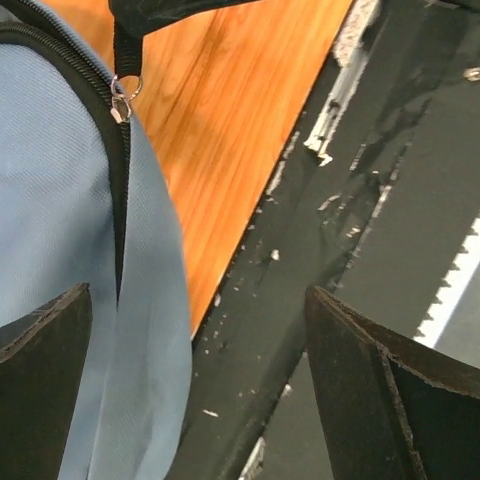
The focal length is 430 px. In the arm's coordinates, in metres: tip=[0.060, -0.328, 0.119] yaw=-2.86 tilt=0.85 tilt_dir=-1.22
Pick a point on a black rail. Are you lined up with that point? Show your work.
Black rail: pixel (329, 200)
Going straight down, the gripper lands at: (211, 265)
Error right in the picture: about 0.069 m
Error up in the picture: about 0.039 m
Picture right, in the arm's axes = (cos(yaw), sin(yaw)) = (cos(-2.86), sin(-2.86)) = (-0.961, -0.278)
Picture up, in the arm's axes = (-sin(yaw), cos(yaw)) = (0.278, -0.961)
Move = error right * picture right + error up * picture up = 0.069 * (-0.961, -0.278) + 0.039 * (0.278, -0.961) = (-0.055, -0.057) m
Target = tip + move = (0.060, -0.328) + (-0.055, -0.057) = (0.005, -0.385) m
Distance to move = sqrt((-0.055)^2 + (-0.057)^2) = 0.079 m
Lined up (within 0.02 m)? 0.079 >= 0.02, so no
